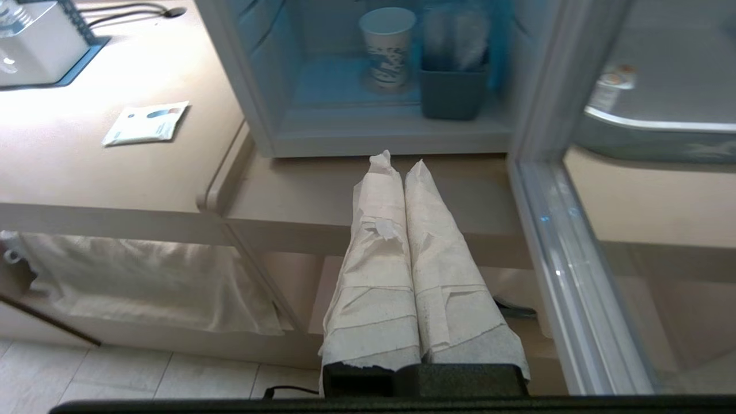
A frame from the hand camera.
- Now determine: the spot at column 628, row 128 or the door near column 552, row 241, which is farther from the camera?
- The spot at column 628, row 128.
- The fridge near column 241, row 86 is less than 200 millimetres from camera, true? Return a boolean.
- False
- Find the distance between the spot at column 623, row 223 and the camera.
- 447 millimetres.
